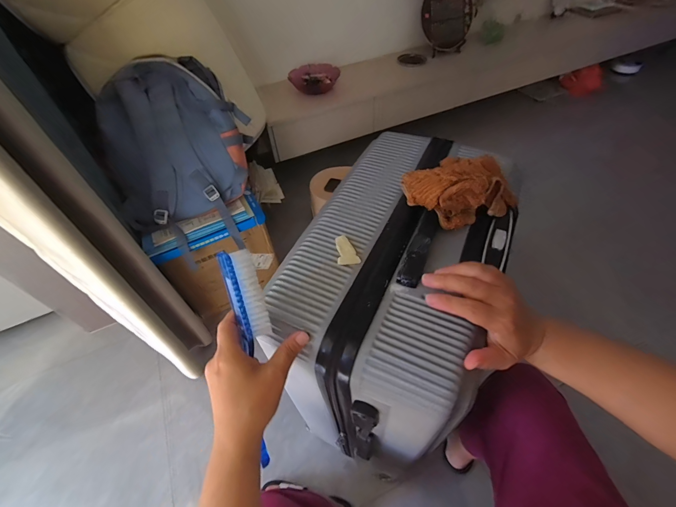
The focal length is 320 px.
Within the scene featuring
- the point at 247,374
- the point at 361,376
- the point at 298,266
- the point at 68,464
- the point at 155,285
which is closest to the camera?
the point at 247,374

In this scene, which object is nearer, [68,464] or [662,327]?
[68,464]

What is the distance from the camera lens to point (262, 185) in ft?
4.163

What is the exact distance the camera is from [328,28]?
1452mm

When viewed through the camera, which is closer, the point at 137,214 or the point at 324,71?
the point at 137,214

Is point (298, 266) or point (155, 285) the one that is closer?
point (298, 266)

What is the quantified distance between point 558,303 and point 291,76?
5.328ft

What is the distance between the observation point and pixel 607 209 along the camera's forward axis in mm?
1422

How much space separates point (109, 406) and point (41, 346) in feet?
1.123

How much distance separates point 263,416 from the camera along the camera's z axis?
0.287 metres

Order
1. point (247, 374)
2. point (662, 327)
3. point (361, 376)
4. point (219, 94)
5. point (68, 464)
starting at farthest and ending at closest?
point (662, 327) → point (68, 464) → point (219, 94) → point (361, 376) → point (247, 374)

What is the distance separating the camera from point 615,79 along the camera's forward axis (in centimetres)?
171.8

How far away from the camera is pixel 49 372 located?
1.172m

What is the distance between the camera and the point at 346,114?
1468 millimetres

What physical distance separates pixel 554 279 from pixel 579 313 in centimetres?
18.3

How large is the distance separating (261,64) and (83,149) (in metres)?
0.962

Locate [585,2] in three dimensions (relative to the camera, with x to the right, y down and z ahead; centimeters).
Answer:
(118.2, -119.9, 152.9)

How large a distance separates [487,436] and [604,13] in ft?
6.519

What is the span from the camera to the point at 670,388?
0.303 metres

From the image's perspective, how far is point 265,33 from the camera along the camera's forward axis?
139.1 centimetres

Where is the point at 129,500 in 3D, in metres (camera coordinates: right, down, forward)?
(-0.614, 0.727, 0.939)

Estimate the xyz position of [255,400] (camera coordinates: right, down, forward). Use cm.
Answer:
(-7.4, 13.2, 28.7)

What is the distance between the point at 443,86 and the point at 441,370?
1629 mm
